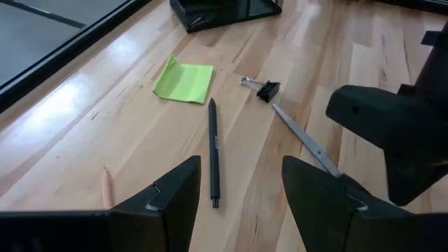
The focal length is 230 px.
<question>Give the end-effector-frame move to the black pen located at <215, 191>, all three parts. Answer in centimetres. Use a full sentence.</question>
<answer>From the current fingertip position, the black pen located at <215, 191> is reached by moving 2.1cm left, 8.7cm down and 10.1cm forward.</answer>
<question>Are my finger tips less than 30cm off from the binder clip located at <267, 89>?</question>
<answer>yes</answer>
